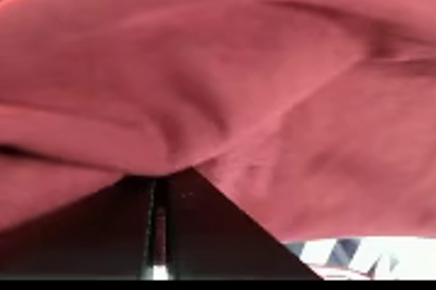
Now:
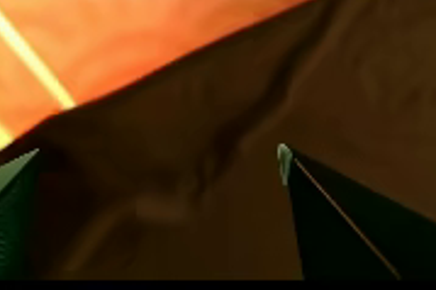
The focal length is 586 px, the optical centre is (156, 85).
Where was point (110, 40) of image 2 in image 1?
out of view
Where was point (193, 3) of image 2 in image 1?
out of view
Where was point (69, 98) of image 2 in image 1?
out of view
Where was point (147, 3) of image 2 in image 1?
out of view
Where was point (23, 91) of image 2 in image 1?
out of view
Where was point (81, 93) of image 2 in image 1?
out of view
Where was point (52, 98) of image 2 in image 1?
out of view
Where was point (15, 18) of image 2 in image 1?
out of view
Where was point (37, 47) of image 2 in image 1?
out of view
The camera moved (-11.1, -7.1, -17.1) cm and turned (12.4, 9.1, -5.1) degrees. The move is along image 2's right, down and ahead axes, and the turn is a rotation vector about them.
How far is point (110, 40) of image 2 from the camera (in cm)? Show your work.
In image 1: out of view, so can't triangulate
Estimated depth ~ 29.2 cm
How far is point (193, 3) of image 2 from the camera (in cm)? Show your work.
In image 1: out of view, so can't triangulate
Estimated depth ~ 31.3 cm
